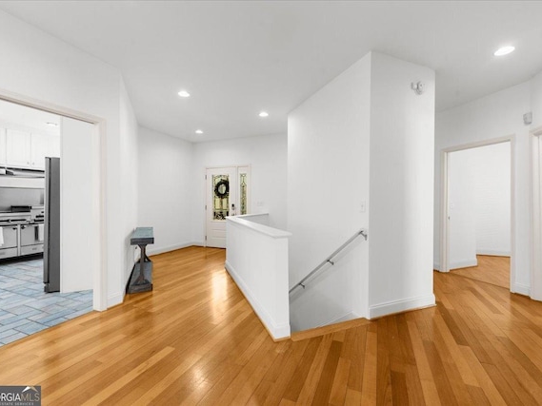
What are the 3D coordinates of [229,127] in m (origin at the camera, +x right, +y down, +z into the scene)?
(-0.96, -1.75, 5.79)

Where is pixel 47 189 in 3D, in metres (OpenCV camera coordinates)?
(-3.13, -0.19, 3.65)

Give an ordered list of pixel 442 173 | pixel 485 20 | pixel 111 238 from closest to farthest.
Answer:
1. pixel 485 20
2. pixel 111 238
3. pixel 442 173

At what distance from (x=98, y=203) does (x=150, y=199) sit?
3.13 m

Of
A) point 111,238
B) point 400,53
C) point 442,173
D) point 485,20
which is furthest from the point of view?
point 442,173

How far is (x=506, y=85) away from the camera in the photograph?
3.27m

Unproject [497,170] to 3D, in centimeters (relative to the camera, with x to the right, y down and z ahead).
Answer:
(541, -77, 556)

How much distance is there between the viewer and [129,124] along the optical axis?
4.01 metres

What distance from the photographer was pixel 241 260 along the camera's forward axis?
365cm

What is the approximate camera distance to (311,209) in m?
3.89

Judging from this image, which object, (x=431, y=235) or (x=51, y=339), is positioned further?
(x=431, y=235)

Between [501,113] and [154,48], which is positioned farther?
[501,113]

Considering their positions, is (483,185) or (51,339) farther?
(483,185)

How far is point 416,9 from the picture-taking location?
1.98 meters

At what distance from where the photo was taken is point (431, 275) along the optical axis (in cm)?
291

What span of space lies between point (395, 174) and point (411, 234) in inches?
29.1

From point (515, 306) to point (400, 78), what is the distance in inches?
121

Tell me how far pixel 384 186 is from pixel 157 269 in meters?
4.21

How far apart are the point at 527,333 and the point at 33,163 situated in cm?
884

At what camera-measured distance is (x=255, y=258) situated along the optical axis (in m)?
2.95

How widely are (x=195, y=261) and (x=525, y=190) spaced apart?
5721 mm

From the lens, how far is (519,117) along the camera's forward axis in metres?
3.23

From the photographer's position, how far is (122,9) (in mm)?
2151
